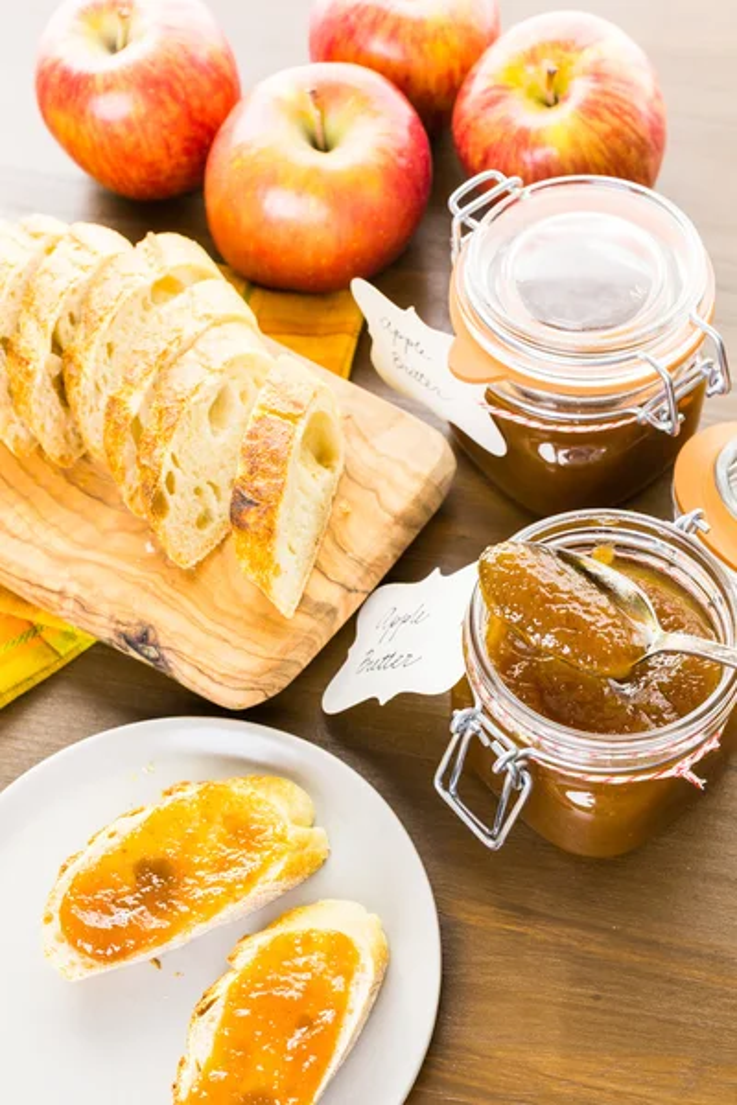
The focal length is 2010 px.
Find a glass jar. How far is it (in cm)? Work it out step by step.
Location: (583, 334)
Edges: (557, 179), (608, 503)
Span in the image = √((608 − 557)² + (503 − 179)²) = 328 px
Actual span ≈ 10.5 cm
Distance from the camera = focal length × actual span ÷ span in the image = 2010 × 10.5 ÷ 328 = 64.3 cm
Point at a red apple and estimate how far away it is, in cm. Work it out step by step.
Location: (317, 177)
Edges: (234, 267), (397, 91)
Span in the image = √((397 − 234)² + (267 − 91)²) = 240 px
Actual span ≈ 8.7 cm
Distance from the camera = focal length × actual span ÷ span in the image = 2010 × 8.7 ÷ 240 = 72.9 cm
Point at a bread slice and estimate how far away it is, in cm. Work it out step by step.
Location: (181, 872)
Edges: (45, 938), (310, 805)
Span in the image = √((310 − 45)² + (938 − 805)²) = 297 px
Actual span ≈ 8.8 cm
Distance from the camera = focal length × actual span ÷ span in the image = 2010 × 8.8 ÷ 297 = 59.6 cm
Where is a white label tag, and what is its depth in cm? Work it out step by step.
Location: (424, 367)
Edges: (350, 286), (503, 453)
Span in the image = √((503 − 350)² + (453 − 286)²) = 226 px
Actual span ≈ 7.7 cm
Distance from the camera = focal length × actual span ÷ span in the image = 2010 × 7.7 ÷ 226 = 68.5 cm
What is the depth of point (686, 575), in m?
0.59
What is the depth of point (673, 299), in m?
0.63
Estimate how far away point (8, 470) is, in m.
0.71
